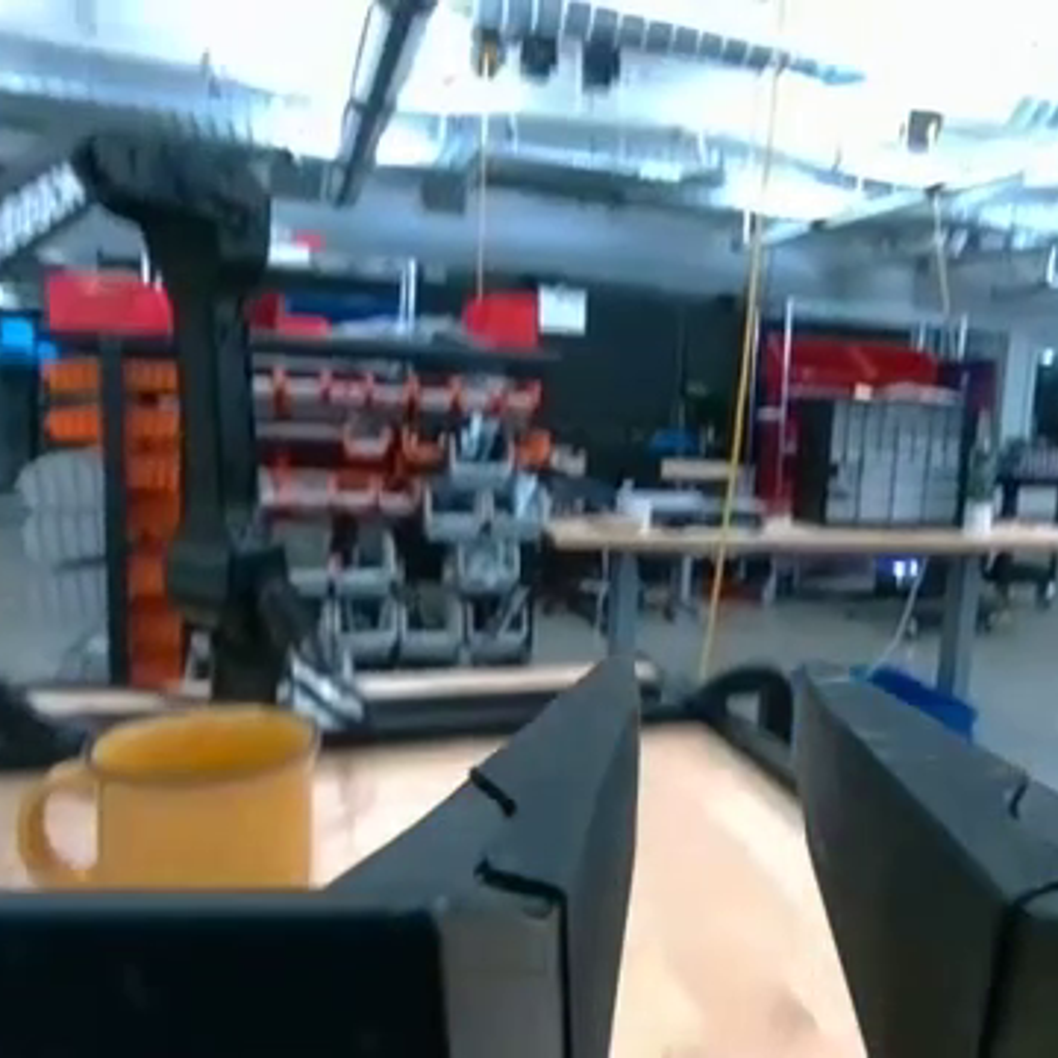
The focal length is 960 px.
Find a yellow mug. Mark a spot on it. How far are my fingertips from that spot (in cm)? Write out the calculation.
Where the fingertips would meet: pixel (710, 701), depth ≈ 10.9 cm
Yellow mug: pixel (192, 777), depth ≈ 43.0 cm
Forward = object depth − fingertip depth = 43.0 − 10.9 = 32.1 cm
Right of the fingertips ≈ -20.2 cm
Down from the fingertips ≈ 8.9 cm
Distance = √(forward² + right² + down²) = √(32.1² + (-20.2)² + 8.9²) = 39.0 cm
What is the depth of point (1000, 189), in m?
4.911
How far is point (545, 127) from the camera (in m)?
4.629
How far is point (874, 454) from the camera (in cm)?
260.2
